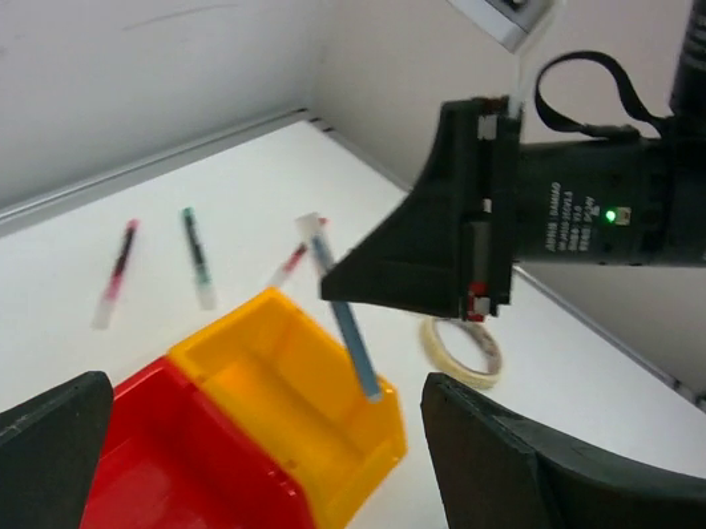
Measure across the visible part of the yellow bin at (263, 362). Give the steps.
Physical span ≈ 17.9 cm
Edges: (233, 312), (375, 488)
Span in the image = √((375 − 233)² + (488 − 312)²) = 226 px
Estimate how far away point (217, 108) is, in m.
0.73
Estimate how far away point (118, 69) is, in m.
0.57
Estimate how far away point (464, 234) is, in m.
0.23
